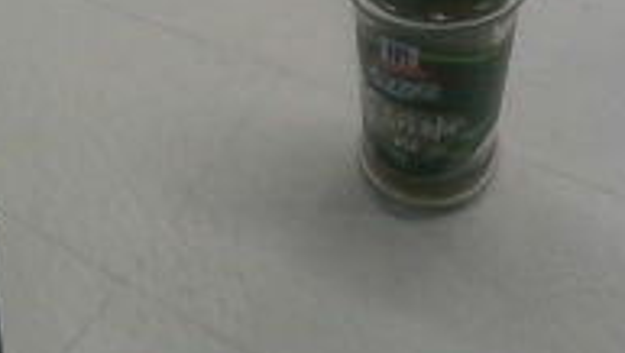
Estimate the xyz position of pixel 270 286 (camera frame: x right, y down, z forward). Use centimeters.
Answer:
(-1.2, 3.2, 20.3)

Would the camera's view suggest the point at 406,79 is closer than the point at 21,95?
Yes

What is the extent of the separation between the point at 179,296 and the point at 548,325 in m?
0.103

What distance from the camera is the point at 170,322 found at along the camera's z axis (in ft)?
0.655

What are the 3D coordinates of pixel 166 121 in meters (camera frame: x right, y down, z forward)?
(-0.051, -0.019, 0.242)

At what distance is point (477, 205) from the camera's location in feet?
0.695

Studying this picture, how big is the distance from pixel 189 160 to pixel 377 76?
83 mm

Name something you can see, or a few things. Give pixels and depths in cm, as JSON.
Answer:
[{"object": "upright spice jar", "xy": [435, 8], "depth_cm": 14.8}]

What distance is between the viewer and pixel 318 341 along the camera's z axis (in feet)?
0.631

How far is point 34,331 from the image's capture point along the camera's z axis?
7.93 inches

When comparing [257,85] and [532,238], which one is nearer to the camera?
[532,238]

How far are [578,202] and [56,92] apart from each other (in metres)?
0.182

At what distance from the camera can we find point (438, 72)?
0.163m

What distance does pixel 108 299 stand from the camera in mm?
205

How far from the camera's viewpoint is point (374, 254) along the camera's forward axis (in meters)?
0.206

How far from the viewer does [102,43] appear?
267 millimetres

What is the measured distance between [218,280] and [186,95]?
0.074 m

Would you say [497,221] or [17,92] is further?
[17,92]
